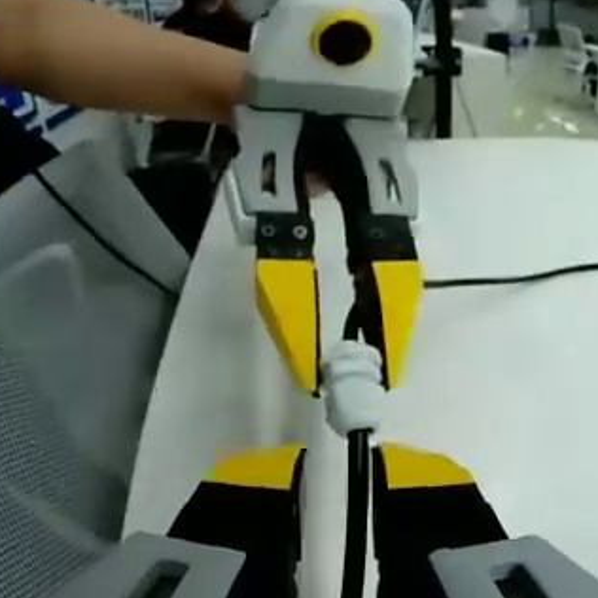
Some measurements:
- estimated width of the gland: 20 millimetres
